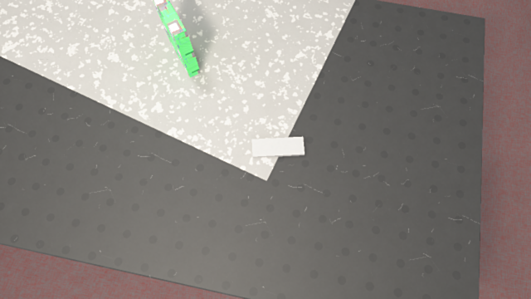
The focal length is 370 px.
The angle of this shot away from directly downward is 18 degrees.
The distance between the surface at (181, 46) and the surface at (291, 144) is 23 centimeters.
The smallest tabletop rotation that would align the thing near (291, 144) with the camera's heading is 87 degrees.
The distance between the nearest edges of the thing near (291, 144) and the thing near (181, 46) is 15 centimeters.
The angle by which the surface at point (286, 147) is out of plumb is 90 degrees.
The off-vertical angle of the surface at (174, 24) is 89 degrees.
